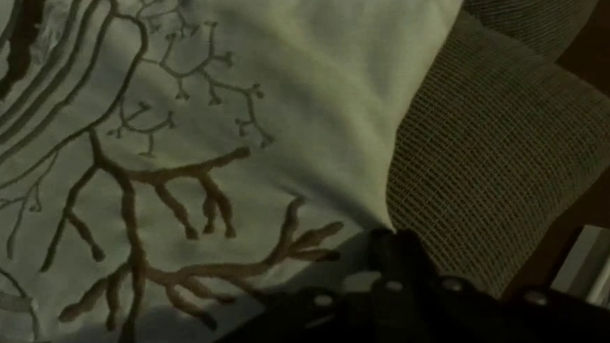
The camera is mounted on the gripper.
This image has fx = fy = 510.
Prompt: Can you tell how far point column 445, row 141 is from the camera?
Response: Looks like 39.2 centimetres.

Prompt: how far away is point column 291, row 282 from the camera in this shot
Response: Around 15.9 centimetres.

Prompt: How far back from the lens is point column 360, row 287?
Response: It's roughly 13.0 centimetres from the lens.

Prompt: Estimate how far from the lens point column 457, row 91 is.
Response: Point column 457, row 91 sits about 40.9 centimetres away.

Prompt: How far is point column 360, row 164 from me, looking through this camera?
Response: Estimated at 16.8 centimetres.

